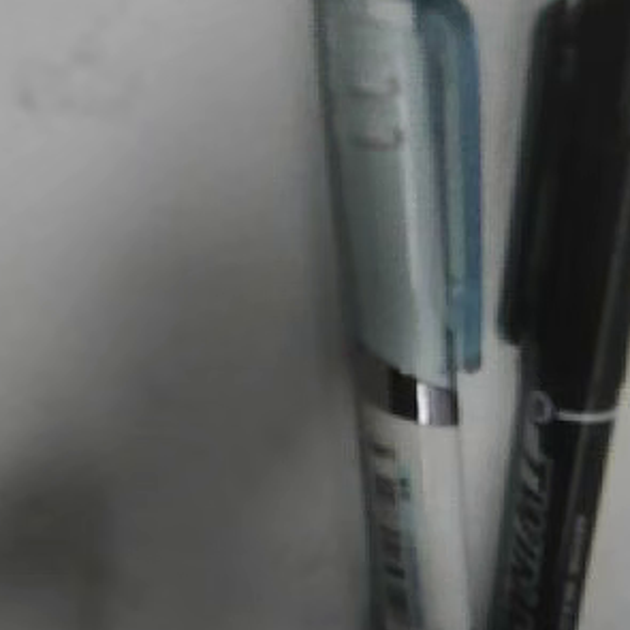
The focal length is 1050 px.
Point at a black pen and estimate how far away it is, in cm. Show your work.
Pixel: (603, 45)
Edge pixels: (512, 341), (626, 355)
Span in pixels = √((626 − 512)² + (355 − 341)²) = 115 px
Actual span ≈ 1.3 cm
Distance = focal length × actual span / span in pixels = 1050 × 1.3 / 115 = 11.9 cm
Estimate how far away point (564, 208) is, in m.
0.117
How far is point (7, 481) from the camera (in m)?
0.126
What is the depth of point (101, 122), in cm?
11.1
